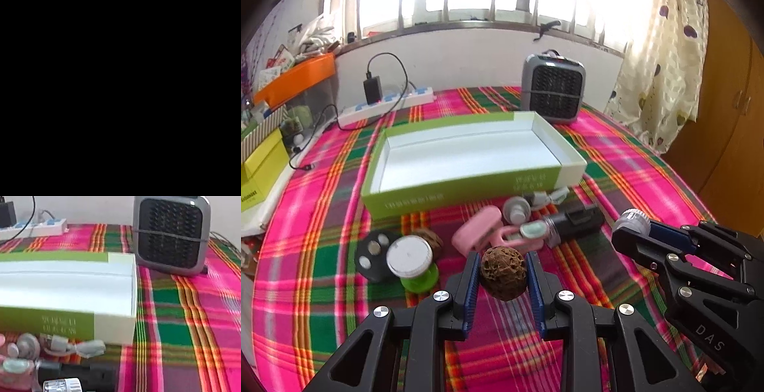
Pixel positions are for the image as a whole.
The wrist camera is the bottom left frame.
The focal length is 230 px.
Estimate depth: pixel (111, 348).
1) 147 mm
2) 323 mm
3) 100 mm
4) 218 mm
4

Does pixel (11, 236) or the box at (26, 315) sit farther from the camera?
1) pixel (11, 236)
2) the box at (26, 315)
1

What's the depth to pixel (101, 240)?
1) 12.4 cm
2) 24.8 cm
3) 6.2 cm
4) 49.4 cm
4

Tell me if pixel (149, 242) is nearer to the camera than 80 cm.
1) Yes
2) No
1

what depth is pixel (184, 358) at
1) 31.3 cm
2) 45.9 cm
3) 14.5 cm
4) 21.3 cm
4

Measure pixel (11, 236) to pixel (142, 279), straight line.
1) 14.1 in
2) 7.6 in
1

